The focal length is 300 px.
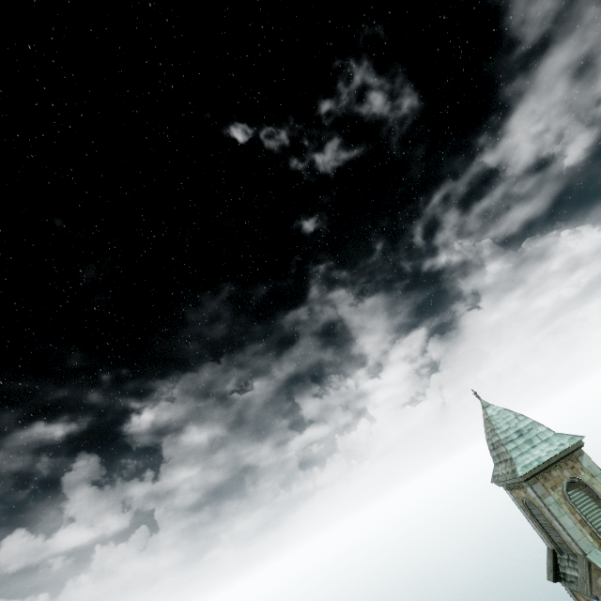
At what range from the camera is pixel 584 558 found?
61.6 feet

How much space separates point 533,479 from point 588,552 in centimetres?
426

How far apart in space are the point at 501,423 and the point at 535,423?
7.70ft

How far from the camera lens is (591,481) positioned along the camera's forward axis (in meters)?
20.8

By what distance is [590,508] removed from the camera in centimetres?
2005

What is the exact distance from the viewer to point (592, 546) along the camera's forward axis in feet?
62.3

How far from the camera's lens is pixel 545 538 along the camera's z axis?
2258 cm

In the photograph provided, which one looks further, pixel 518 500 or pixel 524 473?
pixel 518 500

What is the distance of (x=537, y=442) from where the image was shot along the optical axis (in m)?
22.9

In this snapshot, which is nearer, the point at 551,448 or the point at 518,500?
the point at 551,448

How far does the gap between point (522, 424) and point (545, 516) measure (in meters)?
6.05

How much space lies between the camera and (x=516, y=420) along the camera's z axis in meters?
24.4

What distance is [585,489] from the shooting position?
20.6 meters

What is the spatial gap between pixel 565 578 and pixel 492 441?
29.3ft

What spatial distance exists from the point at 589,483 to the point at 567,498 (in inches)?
77.4

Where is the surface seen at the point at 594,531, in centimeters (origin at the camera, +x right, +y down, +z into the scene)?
(1890, 1480, 1930)

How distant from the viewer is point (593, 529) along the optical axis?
19.4 meters

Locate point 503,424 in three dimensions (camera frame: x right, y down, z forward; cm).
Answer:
(1657, 1014, 2448)

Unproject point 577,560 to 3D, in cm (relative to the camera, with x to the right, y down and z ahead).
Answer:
(1781, 1666, 1928)

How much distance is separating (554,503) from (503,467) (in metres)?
3.71
